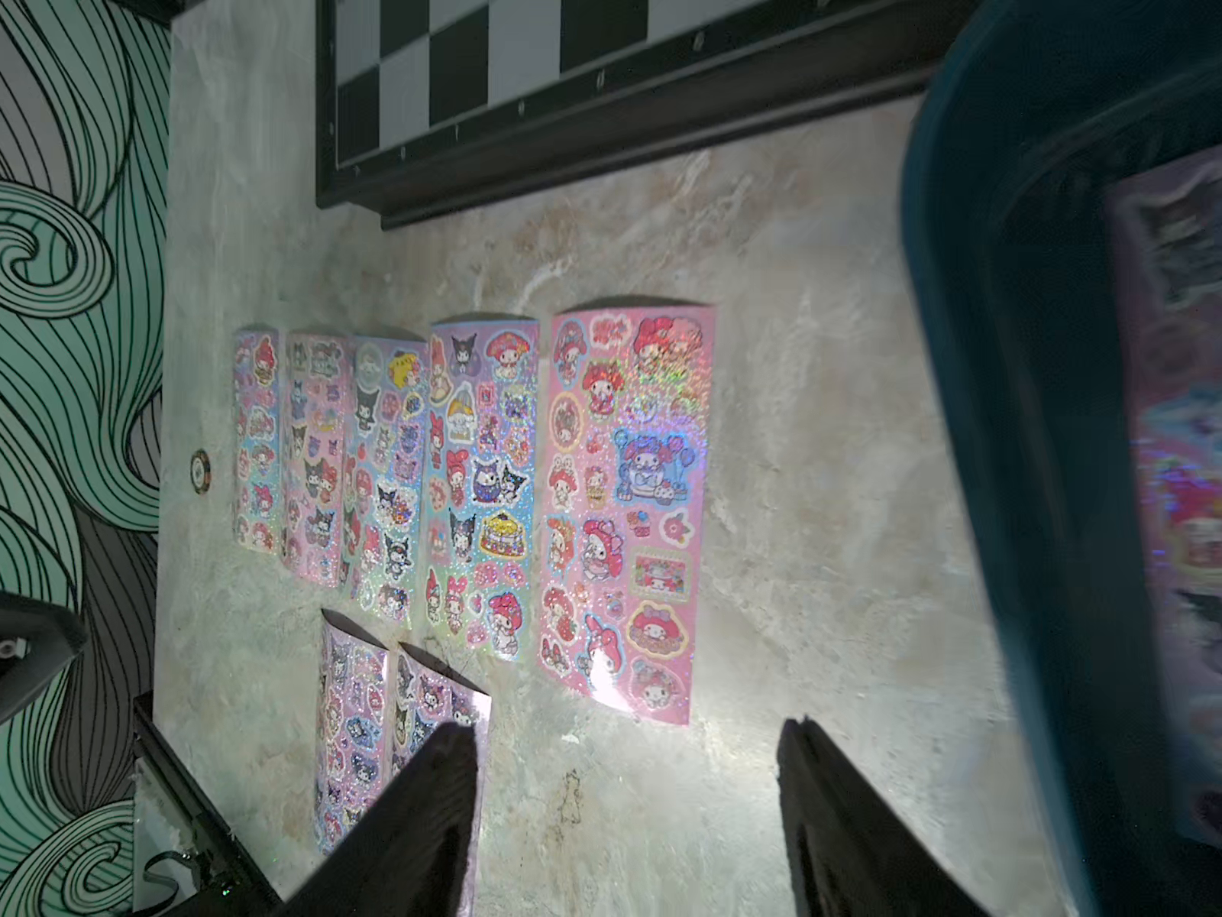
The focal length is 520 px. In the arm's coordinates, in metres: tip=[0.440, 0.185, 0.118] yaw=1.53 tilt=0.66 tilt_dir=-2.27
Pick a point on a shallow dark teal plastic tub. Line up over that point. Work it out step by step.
Shallow dark teal plastic tub: pixel (1073, 93)
Going straight down, the gripper lands at: (786, 570)
Error right in the picture ≈ 0.075 m
Error up in the picture ≈ 0.136 m
Picture right, in the arm's axes = (cos(yaw), sin(yaw)) = (cos(1.53), sin(1.53)) = (0.041, 0.999)
Picture up, in the arm's axes = (-sin(yaw), cos(yaw)) = (-0.999, 0.041)
Move = error right × picture right + error up × picture up = 0.075 × (0.041, 0.999) + 0.136 × (-0.999, 0.041) = (-0.133, 0.081) m
Target = tip + move = (0.440, 0.185) + (-0.133, 0.081) = (0.307, 0.266) m
Length of the move = √((-0.133)² + 0.081²) = 0.156 m
Lined up to begin with (within 0.02 m)? 0.156 ≥ 0.02, so no
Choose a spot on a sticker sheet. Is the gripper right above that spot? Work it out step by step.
Sticker sheet: pixel (625, 415)
Going straight down, the gripper lands at: (786, 570)
Error right in the picture ≈ -0.073 m
Error up in the picture ≈ 0.055 m
Picture right, in the arm's axes = (cos(yaw), sin(yaw)) = (cos(1.53), sin(1.53)) = (0.041, 0.999)
Picture up, in the arm's axes = (-sin(yaw), cos(yaw)) = (-0.999, 0.041)
Move = error right × picture right + error up × picture up = -0.073 × (0.041, 0.999) + 0.055 × (-0.999, 0.041) = (-0.058, -0.071) m
Target = tip + move = (0.440, 0.185) + (-0.058, -0.071) = (0.382, 0.114) m
Length of the move = √((-0.058)² + (-0.071)²) = 0.092 m
Lined up (within 0.02 m)? 0.092 ≥ 0.02, so no
